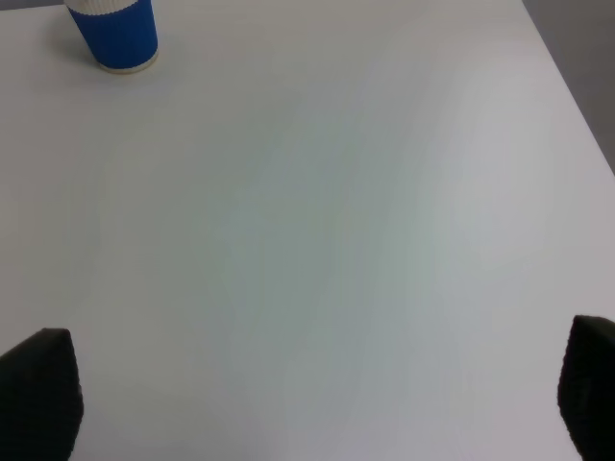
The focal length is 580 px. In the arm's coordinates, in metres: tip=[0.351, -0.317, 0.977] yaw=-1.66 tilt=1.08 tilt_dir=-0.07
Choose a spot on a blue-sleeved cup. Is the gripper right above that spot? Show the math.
Blue-sleeved cup: at (113, 34)
Spot straight below the gripper: below the image
Offset right in the image: about -0.162 m
Offset up in the image: about 0.373 m
Image right, in the arm's axes = (cos(yaw), sin(yaw)) = (cos(-1.66), sin(-1.66)) = (-0.089, -0.996)
Image up, in the arm's axes = (-sin(yaw), cos(yaw)) = (0.996, -0.089)
Move = offset right * image right + offset up * image up = -0.162 * (-0.089, -0.996) + 0.373 * (0.996, -0.089) = (0.386, 0.128) m
Target = tip + move = (0.351, -0.317) + (0.386, 0.128) = (0.737, -0.189) m
Distance to move = sqrt(0.386^2 + 0.128^2) = 0.407 m
Lined up (within 0.02 m)? 0.407 >= 0.02, so no
